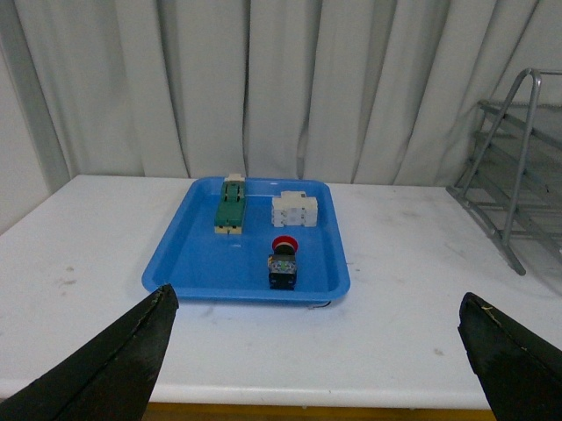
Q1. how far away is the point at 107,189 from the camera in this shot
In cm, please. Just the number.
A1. 71.0

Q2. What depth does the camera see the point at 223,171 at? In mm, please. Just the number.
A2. 734

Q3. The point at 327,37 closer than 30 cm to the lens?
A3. no

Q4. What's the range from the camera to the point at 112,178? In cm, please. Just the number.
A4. 74.9

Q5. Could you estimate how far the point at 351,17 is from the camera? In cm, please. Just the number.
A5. 56.5

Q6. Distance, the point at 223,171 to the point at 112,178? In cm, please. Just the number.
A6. 24.2

